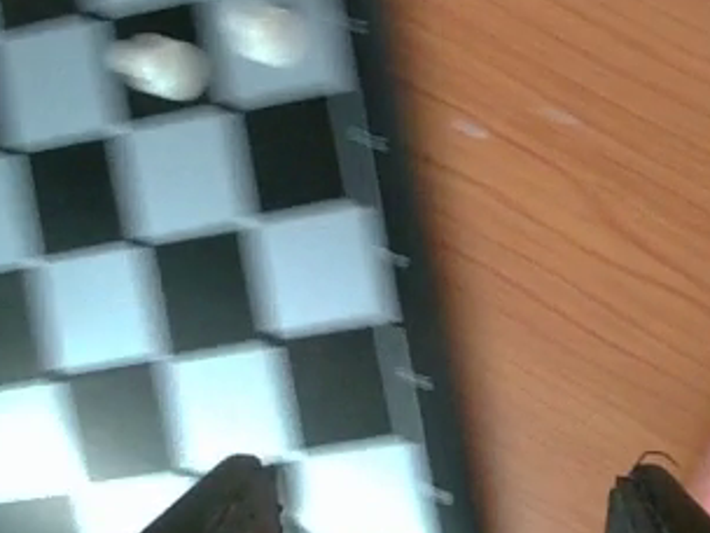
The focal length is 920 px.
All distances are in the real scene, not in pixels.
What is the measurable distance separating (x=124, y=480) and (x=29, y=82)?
0.113 meters

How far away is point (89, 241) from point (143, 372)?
0.039m

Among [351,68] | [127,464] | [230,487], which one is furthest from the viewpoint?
[127,464]

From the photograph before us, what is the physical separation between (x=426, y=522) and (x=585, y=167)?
0.106 metres

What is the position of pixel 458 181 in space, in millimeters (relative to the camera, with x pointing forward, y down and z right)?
(255, -24, 30)

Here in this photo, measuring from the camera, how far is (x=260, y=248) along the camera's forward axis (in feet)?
0.824

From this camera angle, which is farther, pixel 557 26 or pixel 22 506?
pixel 22 506

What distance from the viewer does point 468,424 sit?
0.260m

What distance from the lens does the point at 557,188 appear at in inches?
9.85

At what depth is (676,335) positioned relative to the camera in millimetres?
249

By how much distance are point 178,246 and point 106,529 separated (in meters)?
0.082

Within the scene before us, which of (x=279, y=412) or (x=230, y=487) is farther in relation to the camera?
(x=279, y=412)

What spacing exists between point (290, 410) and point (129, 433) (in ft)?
0.152

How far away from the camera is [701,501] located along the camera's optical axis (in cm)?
24.9

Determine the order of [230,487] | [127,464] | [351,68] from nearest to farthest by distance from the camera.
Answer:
[230,487], [351,68], [127,464]

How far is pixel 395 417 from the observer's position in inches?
9.85

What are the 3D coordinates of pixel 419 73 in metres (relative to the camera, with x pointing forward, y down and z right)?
(0.253, -0.054, 0.018)

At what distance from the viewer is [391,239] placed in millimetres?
245

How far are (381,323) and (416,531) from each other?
0.057 metres

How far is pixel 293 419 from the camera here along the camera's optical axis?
25.5cm

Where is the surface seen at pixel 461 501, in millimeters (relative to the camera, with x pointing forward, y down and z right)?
(250, 63, 29)

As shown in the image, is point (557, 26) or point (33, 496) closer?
point (557, 26)

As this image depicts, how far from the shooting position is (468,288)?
0.258 meters
